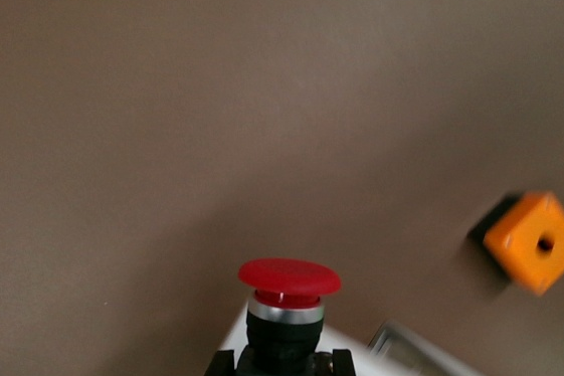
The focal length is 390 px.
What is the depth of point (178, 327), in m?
0.412
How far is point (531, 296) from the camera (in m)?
0.481
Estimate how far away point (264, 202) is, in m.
0.410
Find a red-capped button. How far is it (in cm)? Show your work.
Pixel: (287, 282)
Edges: (245, 283), (340, 283)
Size in the image = 340 − 245 = 95 px
Actual size ≈ 3.6 cm
Distance = focal length × actual size / size in the image = 390 × 3.6 / 95 = 14.8 cm
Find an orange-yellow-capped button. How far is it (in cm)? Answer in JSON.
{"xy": [534, 241], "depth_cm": 40.1}
